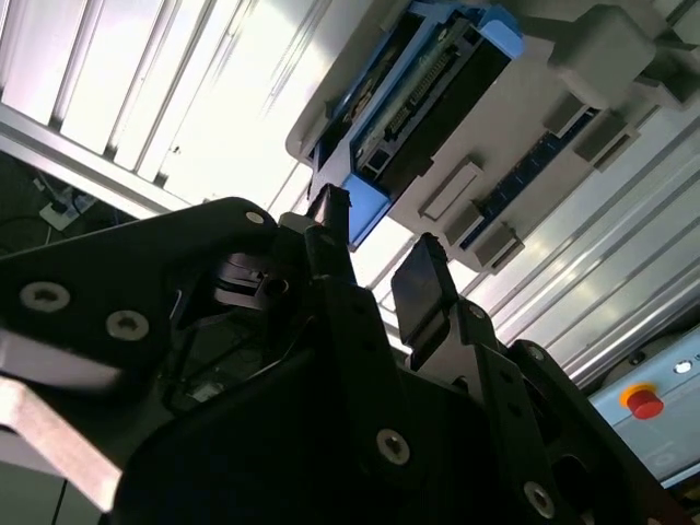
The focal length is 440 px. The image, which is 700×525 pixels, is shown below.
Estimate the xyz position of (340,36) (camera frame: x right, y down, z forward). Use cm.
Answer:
(-0.5, -14.9, 28.8)

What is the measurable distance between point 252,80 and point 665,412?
52.1cm

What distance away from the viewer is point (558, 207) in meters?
0.362

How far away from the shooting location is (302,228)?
12.8 centimetres

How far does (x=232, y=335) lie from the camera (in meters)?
1.446

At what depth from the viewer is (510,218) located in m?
0.358

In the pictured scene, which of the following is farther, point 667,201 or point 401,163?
point 667,201

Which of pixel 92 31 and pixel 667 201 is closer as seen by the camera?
pixel 92 31

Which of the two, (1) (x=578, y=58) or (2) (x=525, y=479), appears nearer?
(2) (x=525, y=479)

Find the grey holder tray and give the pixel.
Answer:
(552,131)

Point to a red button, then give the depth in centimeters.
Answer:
(644,404), 41.4 centimeters

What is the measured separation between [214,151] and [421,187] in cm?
16.1

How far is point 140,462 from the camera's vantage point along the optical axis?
0.057m

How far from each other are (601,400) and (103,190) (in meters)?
0.502

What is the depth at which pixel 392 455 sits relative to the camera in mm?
64

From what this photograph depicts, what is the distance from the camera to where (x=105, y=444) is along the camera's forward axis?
62 millimetres

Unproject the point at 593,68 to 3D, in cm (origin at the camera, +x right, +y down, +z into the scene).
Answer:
(9.5, -7.4, 16.6)

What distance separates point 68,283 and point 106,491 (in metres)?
0.033

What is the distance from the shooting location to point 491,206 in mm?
336

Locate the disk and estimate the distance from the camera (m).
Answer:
(427,92), 0.161 m
